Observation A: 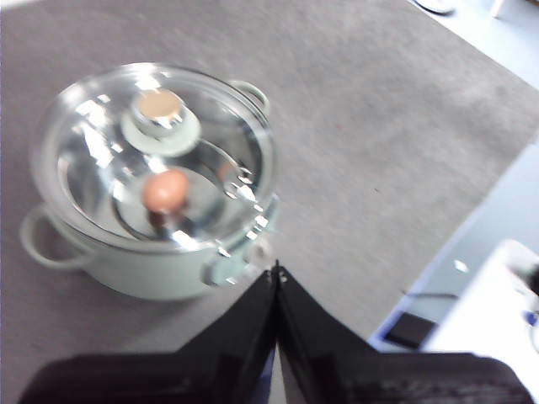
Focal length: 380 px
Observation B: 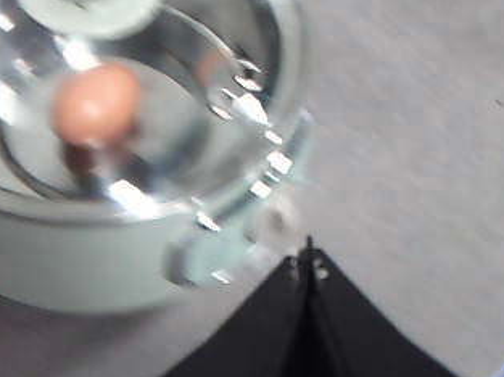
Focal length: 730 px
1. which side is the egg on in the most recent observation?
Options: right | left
left
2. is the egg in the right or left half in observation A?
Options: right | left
left
